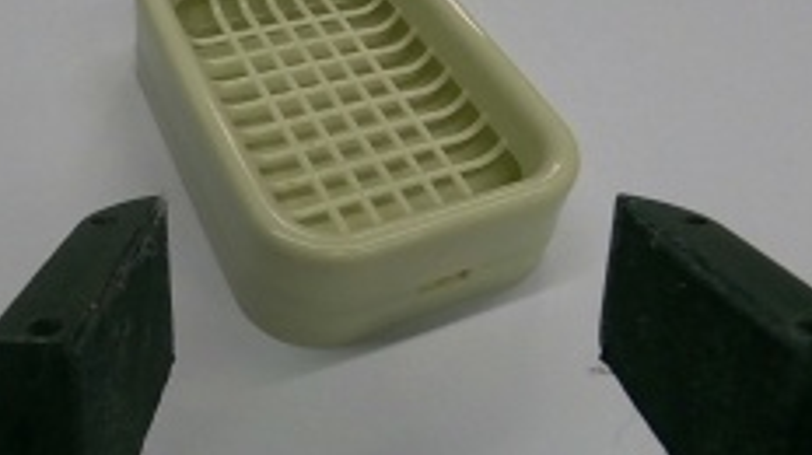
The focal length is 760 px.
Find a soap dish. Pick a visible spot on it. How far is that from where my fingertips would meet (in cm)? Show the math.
Where the fingertips would meet: at (373, 257), depth ~ 11.4 cm
Soap dish: at (372, 145), depth ~ 20.3 cm
Forward = object depth - fingertip depth = 20.3 - 11.4 = 8.9 cm
Right of the fingertips ~ 0.7 cm
Down from the fingertips ~ -2.4 cm
Distance = sqrt(forward**2 + right**2 + down**2) = sqrt(8.9**2 + 0.7**2 + (-2.4)**2) = 9.2 cm
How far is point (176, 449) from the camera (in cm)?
15.8
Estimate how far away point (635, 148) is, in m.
0.23
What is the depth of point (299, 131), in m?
0.20
